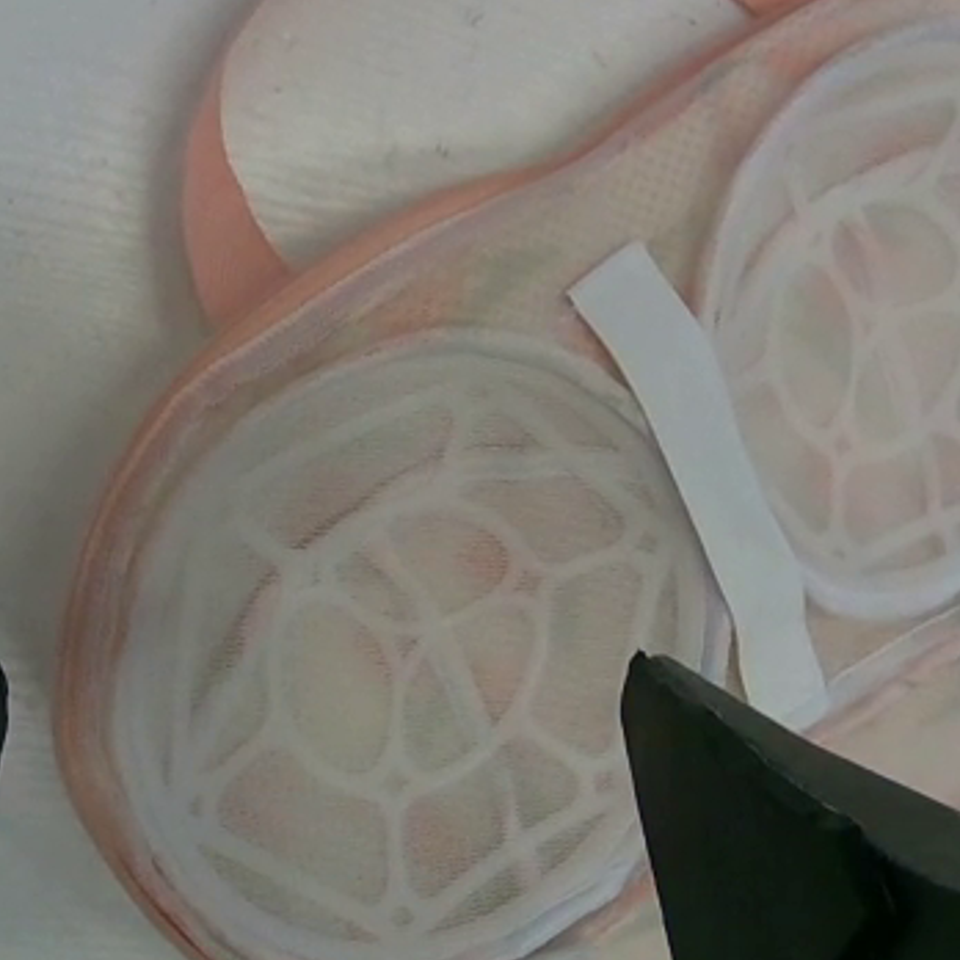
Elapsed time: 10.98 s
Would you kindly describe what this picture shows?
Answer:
A peach-coloured fabric item with a strap and two rounded, mesh-covered cups, which looks like a bra turned inside out, lies on a pale surface with a white strip between the cups and a dark gripper finger at the lower right.
What lateral offset separates the white label strip @ [702, 484] from the gripper's fingertips, in cm? Count left as positive.
Answer:
-8.4
Is the gripper going to be short of the white label strip @ [702, 484] even after moving 5 centimeters in the direction it points? True or false?
Answer:
True
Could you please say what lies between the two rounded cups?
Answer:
A white strip
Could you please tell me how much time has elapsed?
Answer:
10.98 s
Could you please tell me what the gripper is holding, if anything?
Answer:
Nothing that can be seen
